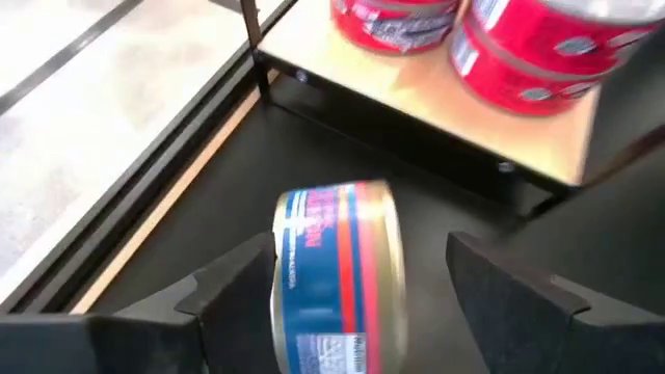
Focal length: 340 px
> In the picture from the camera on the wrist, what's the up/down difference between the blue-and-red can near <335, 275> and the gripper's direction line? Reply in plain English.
For the arm to point straight at the blue-and-red can near <335, 275>, its up/down shift in the gripper's own frame is 0.6 cm down.
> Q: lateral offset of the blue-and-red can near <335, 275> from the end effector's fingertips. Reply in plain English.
The lateral offset of the blue-and-red can near <335, 275> from the gripper fingertips is 1.0 cm left.
